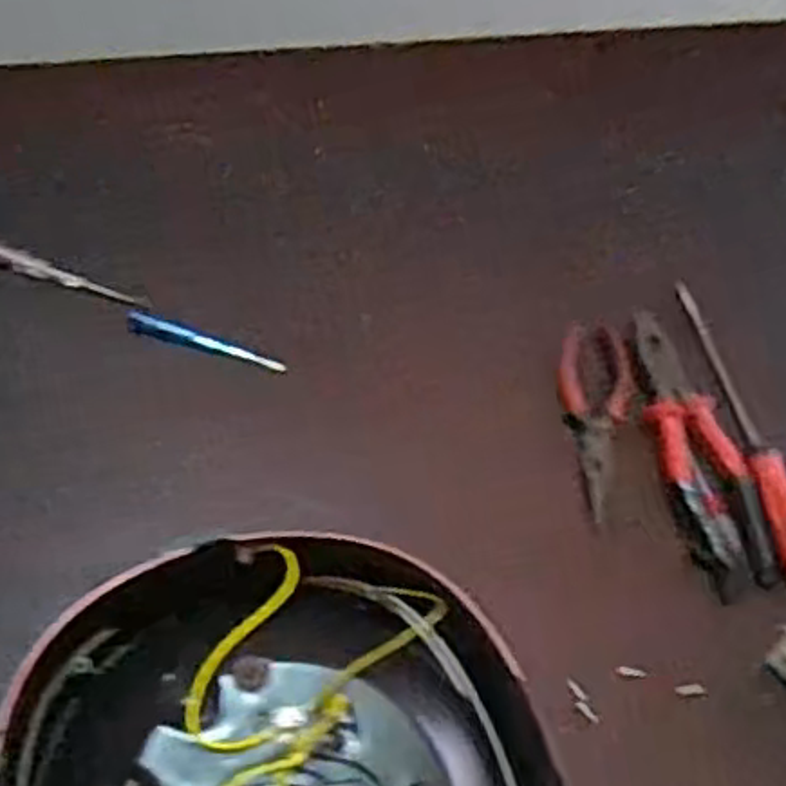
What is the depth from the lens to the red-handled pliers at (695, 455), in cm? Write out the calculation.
Opposite edges: (647, 312), (741, 591)
Physical size across the view ≈ 20.4 cm
Size in the image = sqrt((741 - 647)^2 + (591 - 312)^2) = 294 px
Focal length ≈ 1060 px
Depth = focal length * physical size / size in the image = 1060 * 20.4 / 294 = 73.6 cm
